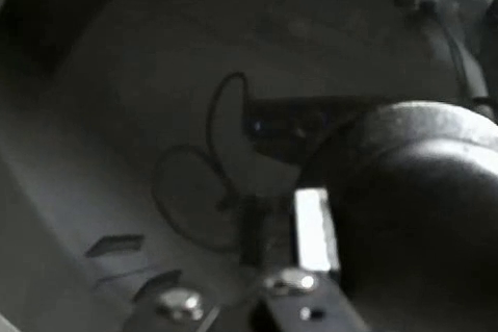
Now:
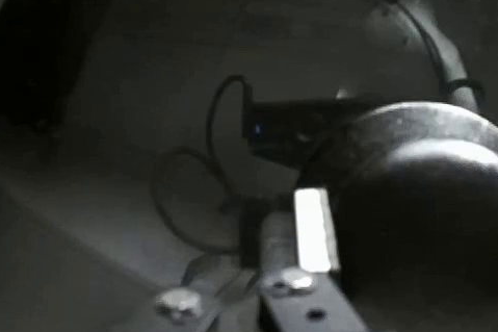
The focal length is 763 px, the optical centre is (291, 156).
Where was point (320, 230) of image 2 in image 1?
moved
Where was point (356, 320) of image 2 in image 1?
moved
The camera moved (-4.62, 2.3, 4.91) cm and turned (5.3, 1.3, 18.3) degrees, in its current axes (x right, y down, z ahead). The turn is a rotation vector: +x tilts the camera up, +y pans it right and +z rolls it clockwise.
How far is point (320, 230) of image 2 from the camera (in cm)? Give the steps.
In image 1: it moved, so can't triangulate
Depth: about 14.5 cm
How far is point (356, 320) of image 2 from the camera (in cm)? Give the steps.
In image 1: it moved, so can't triangulate
Depth: about 11.5 cm
